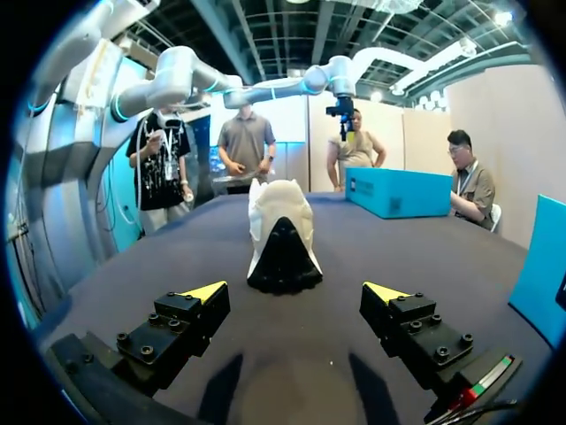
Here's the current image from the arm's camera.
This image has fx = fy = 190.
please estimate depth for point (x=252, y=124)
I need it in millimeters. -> around 1369 millimeters
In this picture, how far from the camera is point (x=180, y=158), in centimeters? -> around 109.8 centimeters
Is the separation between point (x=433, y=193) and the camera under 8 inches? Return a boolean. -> false
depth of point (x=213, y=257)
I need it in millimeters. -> around 287 millimeters
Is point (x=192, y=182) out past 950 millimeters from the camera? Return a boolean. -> true
